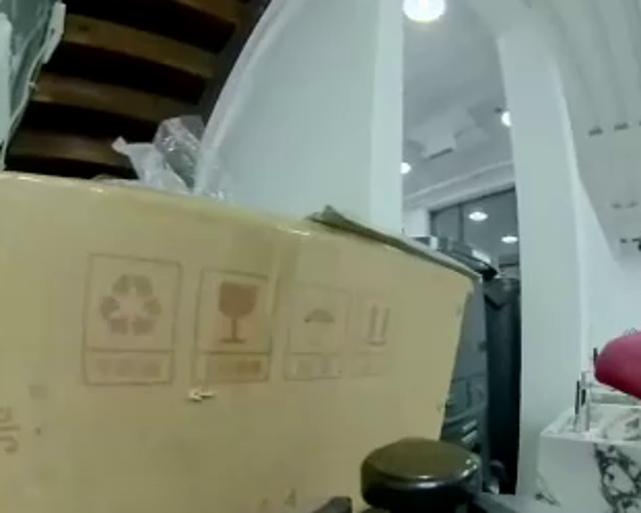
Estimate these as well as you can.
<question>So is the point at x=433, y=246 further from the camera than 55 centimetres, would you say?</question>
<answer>Yes.</answer>
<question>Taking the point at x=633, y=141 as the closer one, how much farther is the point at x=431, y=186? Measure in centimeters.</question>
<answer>344.4 centimetres.</answer>
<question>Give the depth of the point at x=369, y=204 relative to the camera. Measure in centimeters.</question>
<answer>62.5 centimetres.</answer>
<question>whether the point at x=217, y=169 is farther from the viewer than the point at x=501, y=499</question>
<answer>Yes.</answer>
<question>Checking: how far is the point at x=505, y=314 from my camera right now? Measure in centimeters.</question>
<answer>118.9 centimetres.</answer>
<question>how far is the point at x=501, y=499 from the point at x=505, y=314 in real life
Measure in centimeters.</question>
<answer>137.1 centimetres.</answer>
